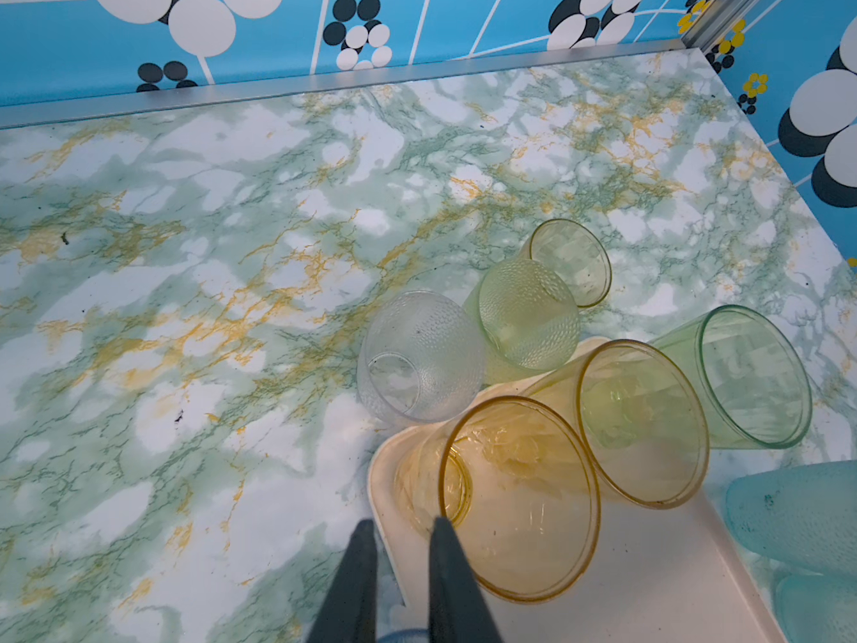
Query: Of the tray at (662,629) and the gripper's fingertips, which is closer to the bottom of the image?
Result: the tray at (662,629)
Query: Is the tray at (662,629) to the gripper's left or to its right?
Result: right
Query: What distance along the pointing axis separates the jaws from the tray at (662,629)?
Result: 12.9 cm
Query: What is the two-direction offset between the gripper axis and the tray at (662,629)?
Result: right: 21.0 cm / down: 28.3 cm
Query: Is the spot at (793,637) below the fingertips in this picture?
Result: yes
